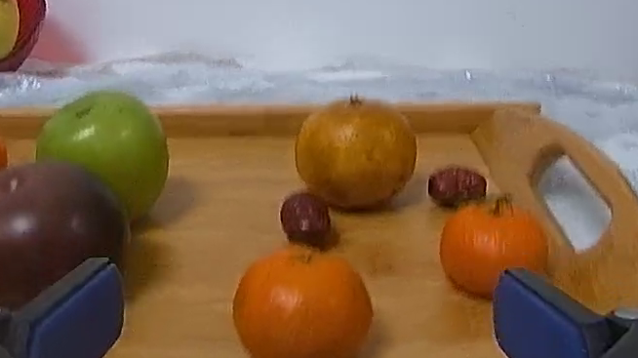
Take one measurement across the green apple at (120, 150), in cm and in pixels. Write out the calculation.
Real size ≈ 5.6 cm
Endpoints: (59, 110), (165, 179)
Size in the image = √((165 - 59)² + (179 - 110)²) = 126 px
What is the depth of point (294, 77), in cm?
63.1
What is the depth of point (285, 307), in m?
0.210
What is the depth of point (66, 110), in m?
0.308
